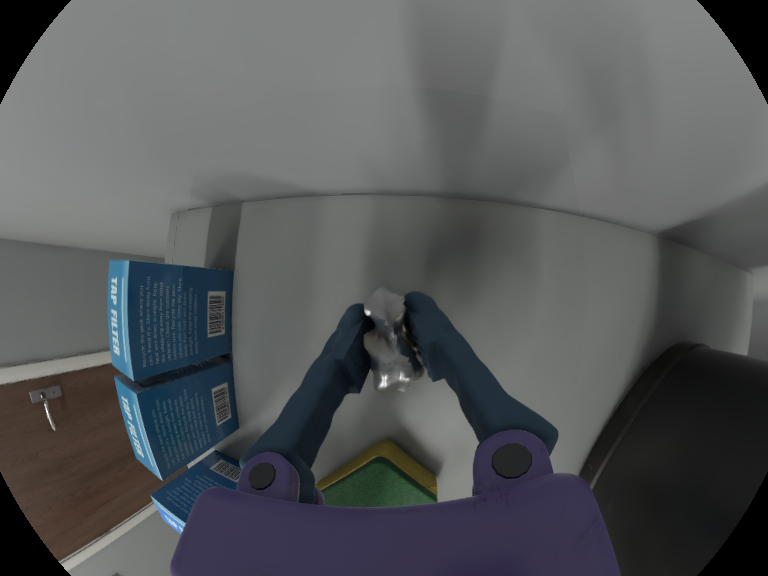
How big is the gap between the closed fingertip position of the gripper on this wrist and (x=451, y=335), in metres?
0.045

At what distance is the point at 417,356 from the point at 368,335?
29 mm

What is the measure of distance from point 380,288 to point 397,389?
4.8cm

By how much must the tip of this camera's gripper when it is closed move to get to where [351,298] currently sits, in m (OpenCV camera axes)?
(-0.027, -0.010, 0.046)

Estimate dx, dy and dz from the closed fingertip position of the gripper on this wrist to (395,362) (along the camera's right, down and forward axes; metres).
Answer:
(0.001, 0.014, -0.028)

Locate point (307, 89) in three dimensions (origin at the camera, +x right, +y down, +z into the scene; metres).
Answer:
(-0.028, -0.072, 0.071)

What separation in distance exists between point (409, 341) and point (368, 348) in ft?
0.064

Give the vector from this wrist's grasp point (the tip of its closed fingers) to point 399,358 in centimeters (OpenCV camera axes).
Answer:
(0.3, 1.3, -2.8)

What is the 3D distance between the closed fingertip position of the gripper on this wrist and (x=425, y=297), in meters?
0.025

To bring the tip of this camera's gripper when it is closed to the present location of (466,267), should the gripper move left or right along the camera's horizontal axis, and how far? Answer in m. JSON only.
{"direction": "right", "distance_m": 0.053}

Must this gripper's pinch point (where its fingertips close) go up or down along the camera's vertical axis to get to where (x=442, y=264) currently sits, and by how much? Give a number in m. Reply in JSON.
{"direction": "up", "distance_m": 0.034}

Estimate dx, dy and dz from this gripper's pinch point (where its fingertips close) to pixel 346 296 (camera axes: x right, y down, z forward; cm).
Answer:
(-3.0, -1.2, 4.6)

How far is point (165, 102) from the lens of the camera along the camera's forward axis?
0.058m

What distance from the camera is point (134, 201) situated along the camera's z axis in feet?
0.528

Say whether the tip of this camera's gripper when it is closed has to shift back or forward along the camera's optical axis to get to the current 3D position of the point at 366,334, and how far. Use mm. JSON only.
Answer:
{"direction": "back", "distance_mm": 21}

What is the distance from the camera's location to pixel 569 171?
103 mm

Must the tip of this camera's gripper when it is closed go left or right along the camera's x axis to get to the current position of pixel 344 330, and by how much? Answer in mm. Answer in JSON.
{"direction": "left", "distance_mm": 22}

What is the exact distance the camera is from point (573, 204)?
14.4 centimetres

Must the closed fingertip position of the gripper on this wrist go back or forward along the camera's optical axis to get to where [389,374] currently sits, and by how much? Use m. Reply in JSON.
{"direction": "back", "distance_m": 0.028}

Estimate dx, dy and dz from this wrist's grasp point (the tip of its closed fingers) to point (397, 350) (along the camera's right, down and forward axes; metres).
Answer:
(0.002, 0.009, -0.027)
